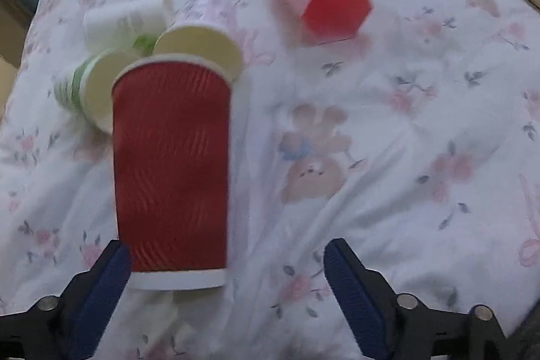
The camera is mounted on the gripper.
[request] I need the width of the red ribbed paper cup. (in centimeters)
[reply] 6.7 cm.
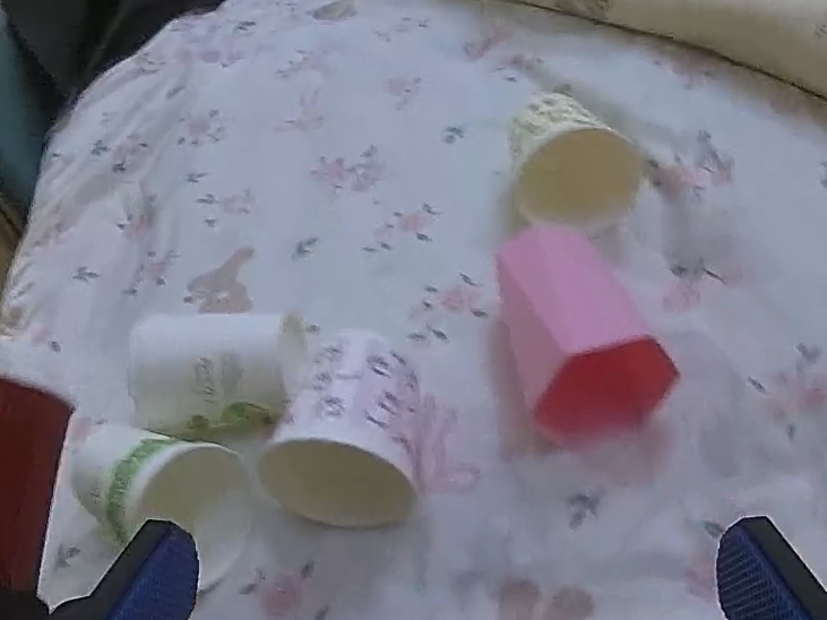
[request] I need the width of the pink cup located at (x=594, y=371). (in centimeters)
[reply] 5.8 cm.
